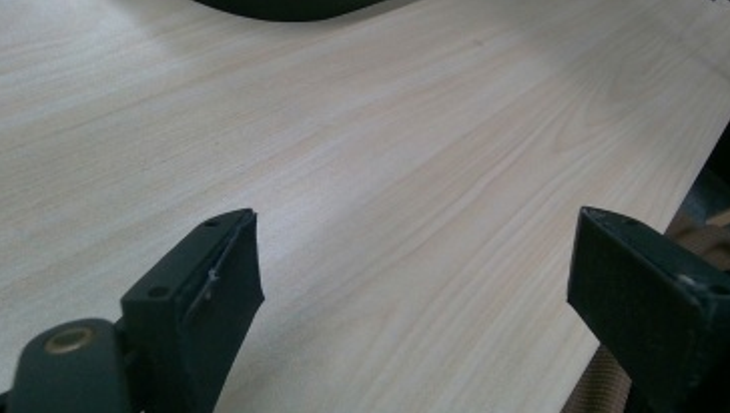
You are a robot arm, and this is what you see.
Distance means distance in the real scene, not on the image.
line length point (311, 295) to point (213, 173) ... 59 mm.
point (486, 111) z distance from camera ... 232 mm.
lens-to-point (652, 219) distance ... 233 mm.
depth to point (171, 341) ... 66 mm.
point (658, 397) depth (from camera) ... 71 mm.
